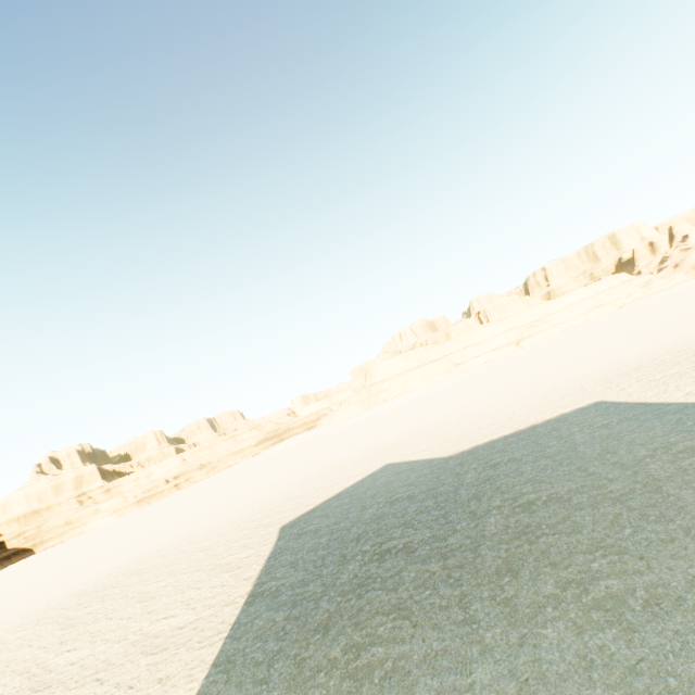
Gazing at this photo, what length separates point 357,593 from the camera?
297 inches

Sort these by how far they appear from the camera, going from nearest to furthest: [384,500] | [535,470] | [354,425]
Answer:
[535,470], [384,500], [354,425]

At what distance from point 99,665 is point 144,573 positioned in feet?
28.4

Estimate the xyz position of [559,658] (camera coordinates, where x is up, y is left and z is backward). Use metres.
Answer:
(-3.83, -2.61, -4.27)

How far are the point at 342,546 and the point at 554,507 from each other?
19.4 ft

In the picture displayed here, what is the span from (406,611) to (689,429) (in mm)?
8392

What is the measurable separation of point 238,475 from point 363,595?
171 feet

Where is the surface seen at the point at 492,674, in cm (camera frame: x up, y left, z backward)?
(-417, -184, -442)

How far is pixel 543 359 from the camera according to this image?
38812 mm

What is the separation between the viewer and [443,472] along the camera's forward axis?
44.0 ft

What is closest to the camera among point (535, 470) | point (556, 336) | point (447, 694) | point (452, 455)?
point (447, 694)

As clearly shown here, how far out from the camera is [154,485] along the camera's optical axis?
79.6 m

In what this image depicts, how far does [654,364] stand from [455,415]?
12.1m

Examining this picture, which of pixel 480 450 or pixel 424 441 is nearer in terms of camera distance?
pixel 480 450

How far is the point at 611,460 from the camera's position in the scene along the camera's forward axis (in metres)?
8.78

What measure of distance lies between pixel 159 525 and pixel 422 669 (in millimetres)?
36192

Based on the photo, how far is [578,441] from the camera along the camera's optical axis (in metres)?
11.0

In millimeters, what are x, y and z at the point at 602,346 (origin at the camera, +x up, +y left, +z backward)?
(47, -21961, -29969)

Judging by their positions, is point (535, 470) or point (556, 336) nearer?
point (535, 470)

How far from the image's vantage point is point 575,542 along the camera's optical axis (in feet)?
20.6

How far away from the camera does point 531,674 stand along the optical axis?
4.22 m

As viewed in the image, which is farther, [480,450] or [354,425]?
[354,425]

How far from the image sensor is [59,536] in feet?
222
